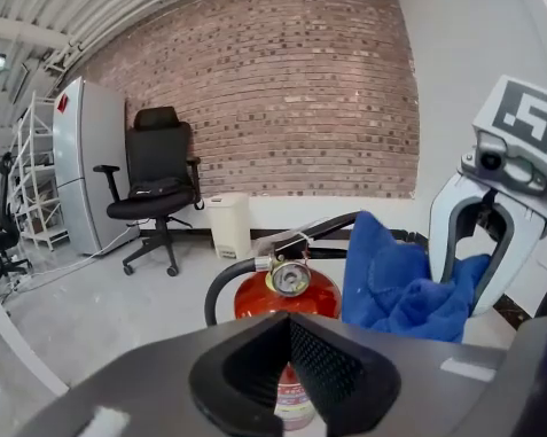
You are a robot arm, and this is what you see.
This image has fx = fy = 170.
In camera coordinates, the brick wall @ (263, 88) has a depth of 115.2 centimetres.
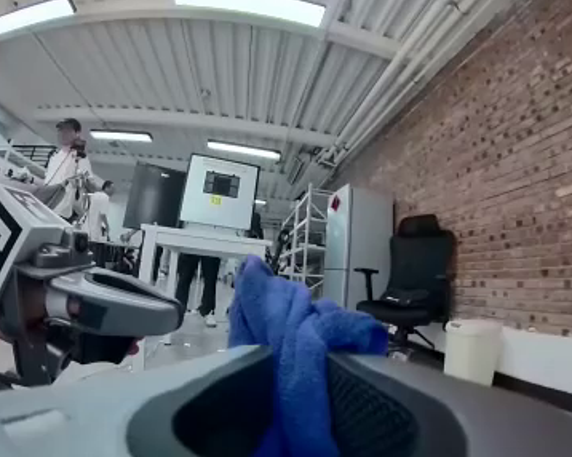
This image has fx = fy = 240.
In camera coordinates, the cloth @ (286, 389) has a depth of 9.7 centimetres.
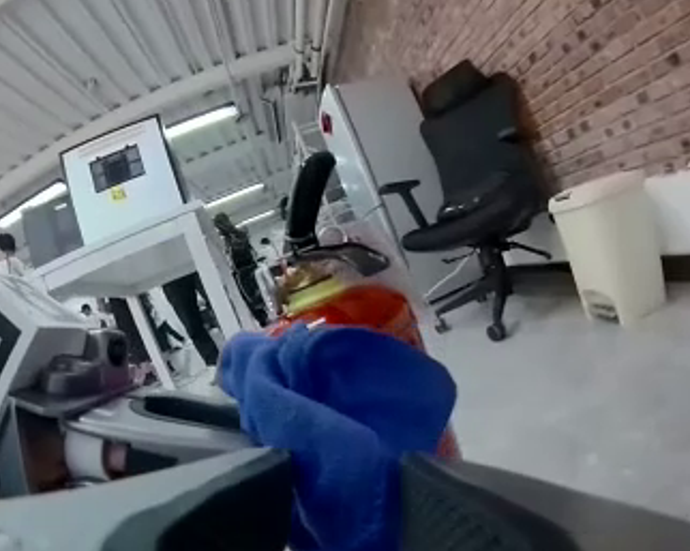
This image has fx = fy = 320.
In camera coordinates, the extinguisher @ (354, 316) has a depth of 20.2 centimetres.
